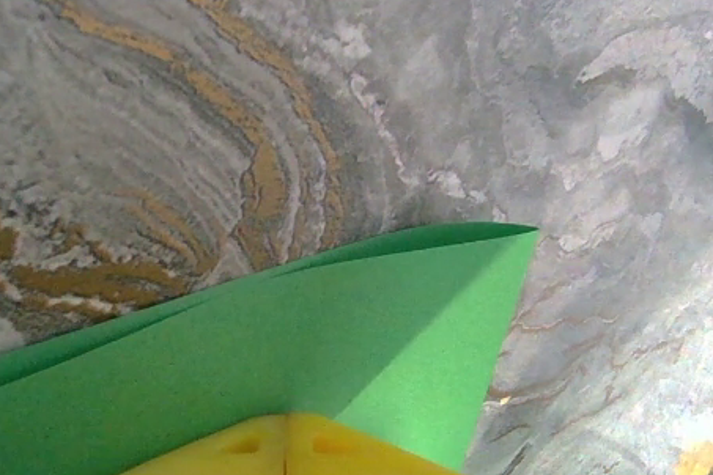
Q: How far does the green paper at (376,334) sit from the gripper fingertips? A rough figure will do.
A: Around 1 inch, I'd say.
